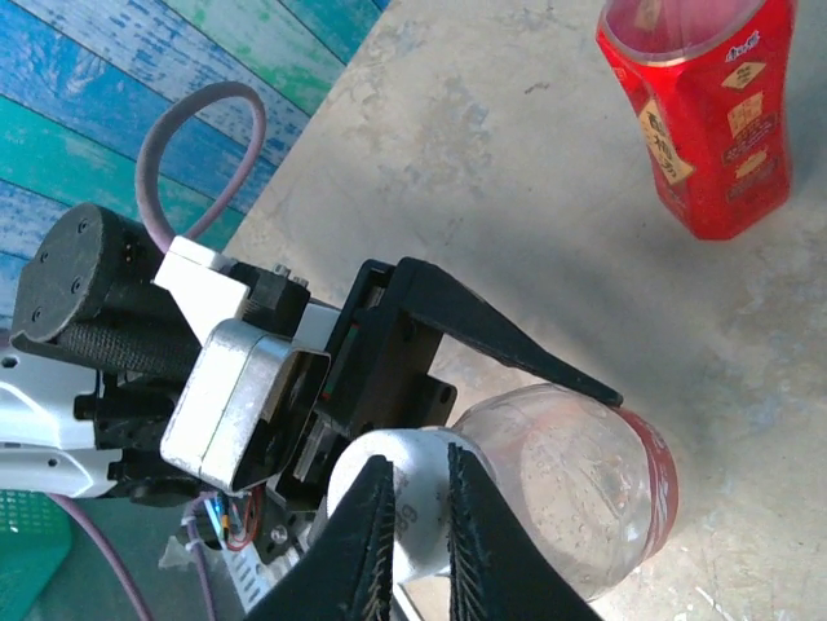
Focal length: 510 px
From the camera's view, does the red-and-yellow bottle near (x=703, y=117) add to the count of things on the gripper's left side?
no
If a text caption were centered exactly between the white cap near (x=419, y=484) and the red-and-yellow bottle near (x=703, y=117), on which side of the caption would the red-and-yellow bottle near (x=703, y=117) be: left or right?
right
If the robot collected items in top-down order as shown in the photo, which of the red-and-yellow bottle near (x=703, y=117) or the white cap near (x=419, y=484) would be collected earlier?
the red-and-yellow bottle
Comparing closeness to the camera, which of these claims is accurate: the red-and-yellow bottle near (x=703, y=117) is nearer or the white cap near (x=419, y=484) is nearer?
the white cap is nearer
